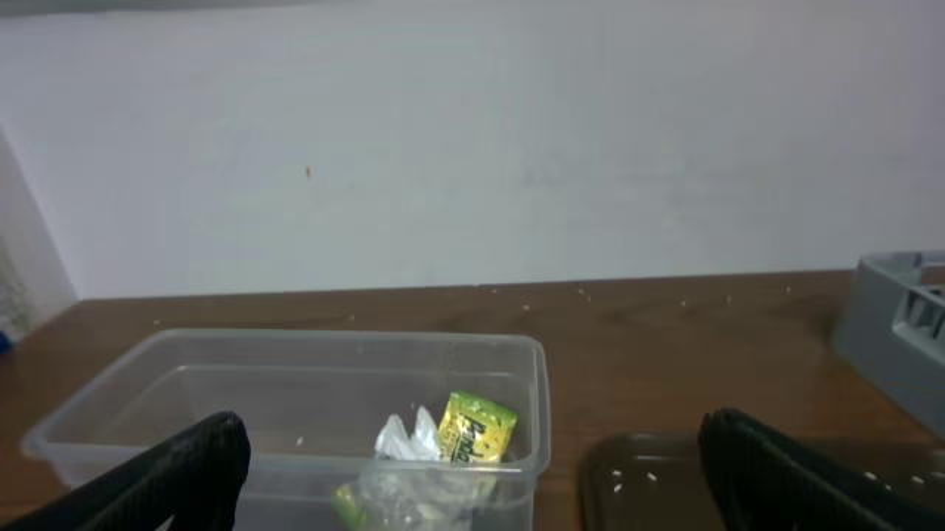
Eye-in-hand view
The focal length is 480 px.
Input: Robot, is the yellow-green wrapper at (477, 425) under 10cm from your finger tips?
A) Yes
B) No
Output: B
